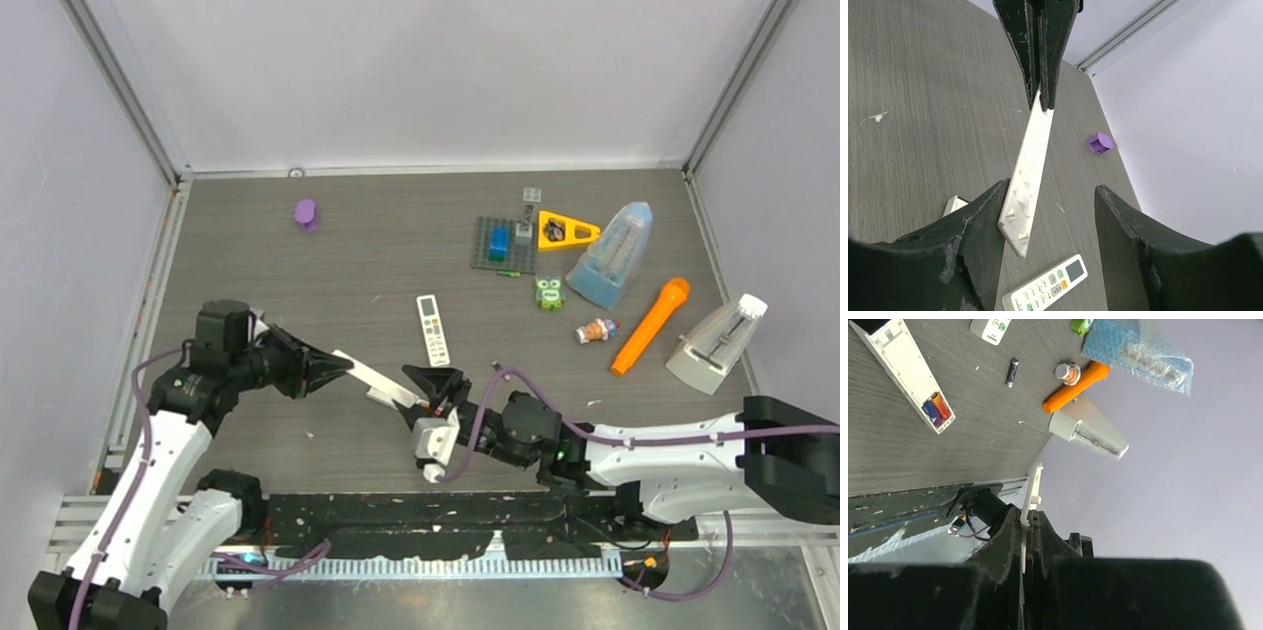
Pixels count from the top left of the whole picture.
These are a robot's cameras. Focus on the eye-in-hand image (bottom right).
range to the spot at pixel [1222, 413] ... 80 cm
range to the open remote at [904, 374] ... 22 cm
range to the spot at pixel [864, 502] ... 31 cm
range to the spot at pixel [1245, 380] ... 78 cm
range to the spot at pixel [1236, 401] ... 79 cm
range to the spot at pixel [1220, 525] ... 81 cm
